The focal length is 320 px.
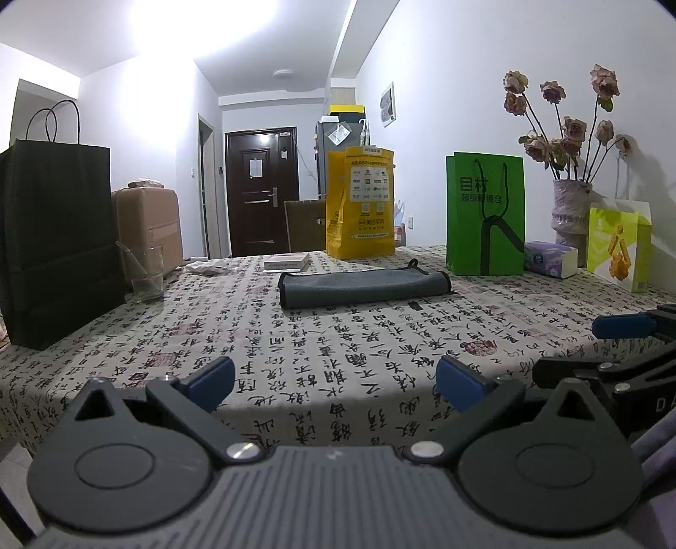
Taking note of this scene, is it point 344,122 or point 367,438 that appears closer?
point 367,438

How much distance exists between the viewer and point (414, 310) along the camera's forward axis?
1.560 feet

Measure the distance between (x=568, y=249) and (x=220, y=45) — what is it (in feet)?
12.167

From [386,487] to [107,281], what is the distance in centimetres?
63.8

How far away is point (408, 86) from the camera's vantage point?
197.7 centimetres

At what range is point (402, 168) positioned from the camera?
2.381m

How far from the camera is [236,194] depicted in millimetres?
4810

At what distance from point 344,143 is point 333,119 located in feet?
1.023

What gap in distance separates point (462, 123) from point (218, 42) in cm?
283.1

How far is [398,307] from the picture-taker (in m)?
0.489

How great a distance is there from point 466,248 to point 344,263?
0.319 metres

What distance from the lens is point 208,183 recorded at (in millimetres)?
4092

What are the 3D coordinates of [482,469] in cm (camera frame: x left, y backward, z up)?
(-2.9, -4.9, -3.7)

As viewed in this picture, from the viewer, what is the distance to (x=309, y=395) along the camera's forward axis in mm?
273

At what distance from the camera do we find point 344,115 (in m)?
3.311

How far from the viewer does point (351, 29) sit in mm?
2303

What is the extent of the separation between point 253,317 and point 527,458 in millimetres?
450

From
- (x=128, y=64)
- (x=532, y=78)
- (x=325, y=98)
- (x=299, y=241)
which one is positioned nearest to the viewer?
(x=532, y=78)

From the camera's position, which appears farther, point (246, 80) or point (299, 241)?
point (246, 80)

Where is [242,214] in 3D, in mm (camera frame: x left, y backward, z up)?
(1525, -4878, 1093)

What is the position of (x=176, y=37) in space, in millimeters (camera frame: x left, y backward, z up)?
(1629, -2164, 2487)

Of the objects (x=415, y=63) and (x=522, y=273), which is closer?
(x=522, y=273)

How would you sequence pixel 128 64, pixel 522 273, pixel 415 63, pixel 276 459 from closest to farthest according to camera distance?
pixel 276 459 < pixel 522 273 < pixel 415 63 < pixel 128 64
